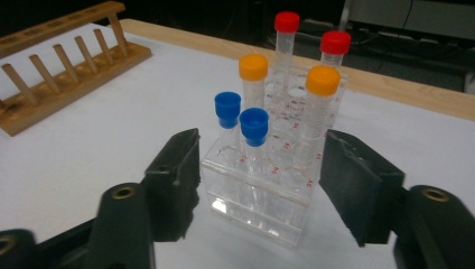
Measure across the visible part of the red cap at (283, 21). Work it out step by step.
Real size ≈ 2.1 cm
Opposite edges: (275, 20), (298, 23)
Apparent size = √((298 - 275)² + (23 - 20)²) = 23 px
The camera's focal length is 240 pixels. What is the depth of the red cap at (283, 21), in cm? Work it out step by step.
Depth = focal length × real size / apparent size = 240 × 2.1 / 23 = 21.9 cm
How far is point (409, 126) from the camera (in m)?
0.292
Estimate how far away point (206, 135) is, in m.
0.294
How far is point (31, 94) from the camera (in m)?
0.313
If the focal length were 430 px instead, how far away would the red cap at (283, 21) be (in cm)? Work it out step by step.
Depth = focal length × real size / apparent size = 430 × 2.1 / 23 = 39.3 cm
